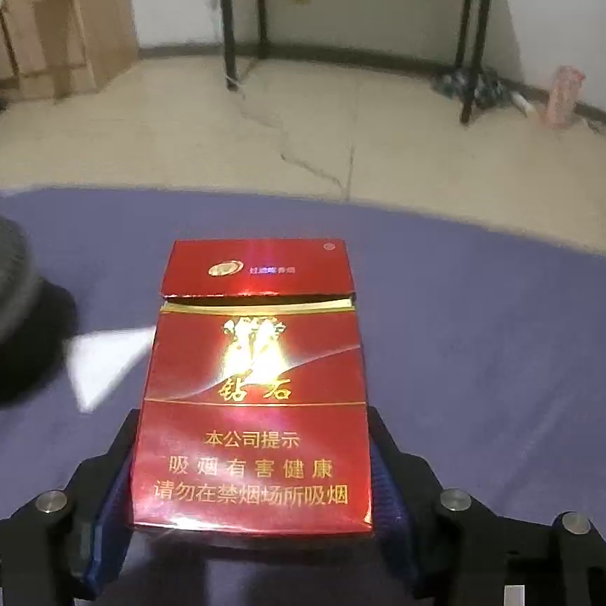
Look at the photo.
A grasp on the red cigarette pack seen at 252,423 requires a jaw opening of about 5.5 centimetres.
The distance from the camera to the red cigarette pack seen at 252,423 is 10.1 centimetres.
